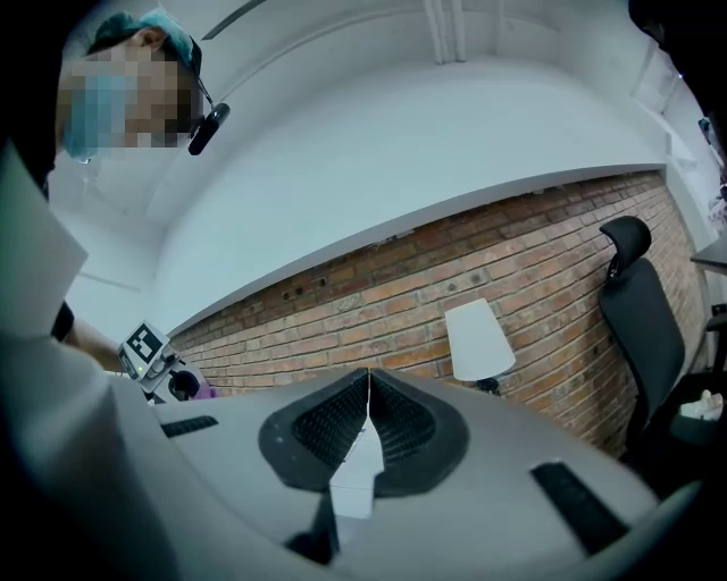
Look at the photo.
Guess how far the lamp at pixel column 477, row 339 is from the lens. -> 13.6 in
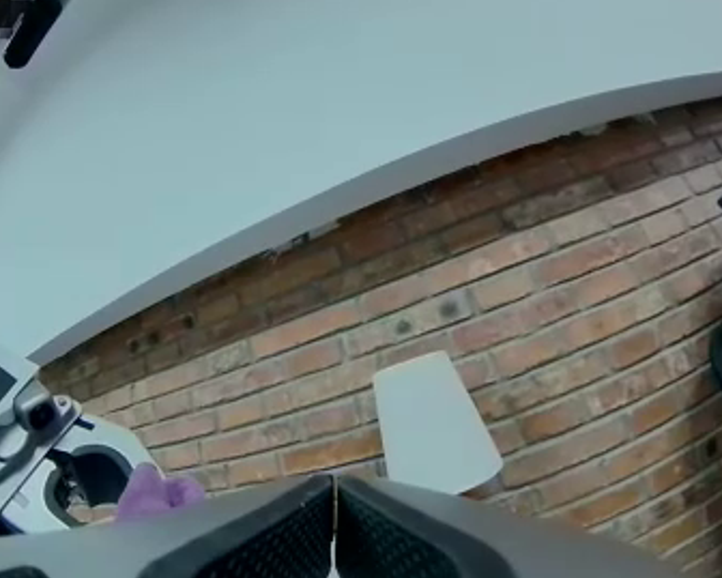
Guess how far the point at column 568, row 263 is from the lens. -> 20.9 in
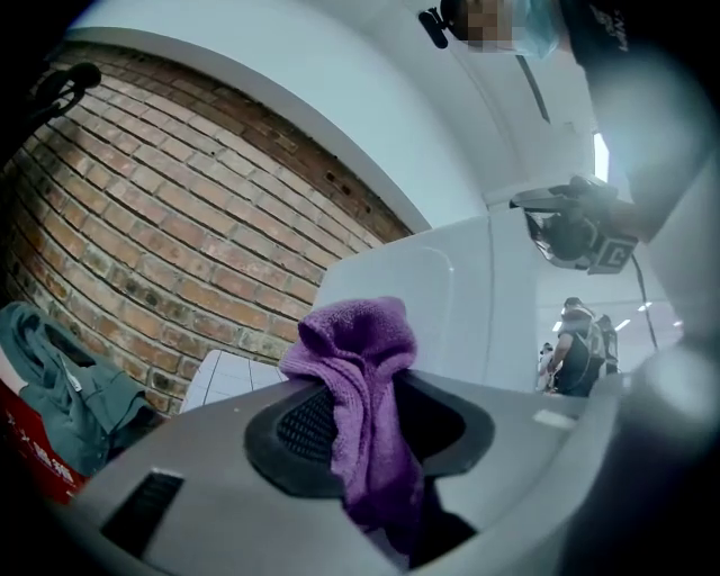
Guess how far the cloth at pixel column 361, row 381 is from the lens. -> 3.7 in
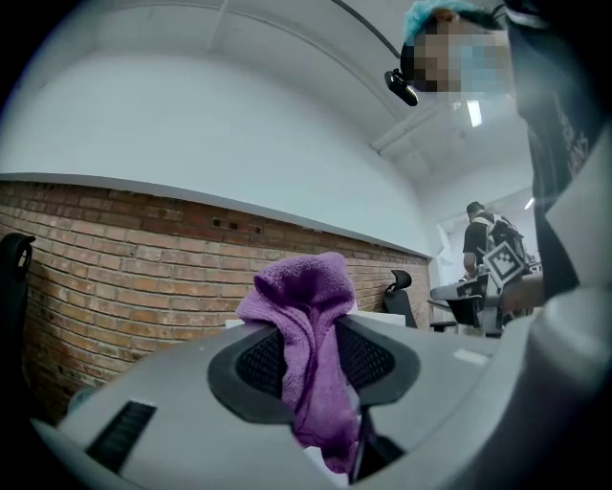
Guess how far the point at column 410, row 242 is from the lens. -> 58.9 in
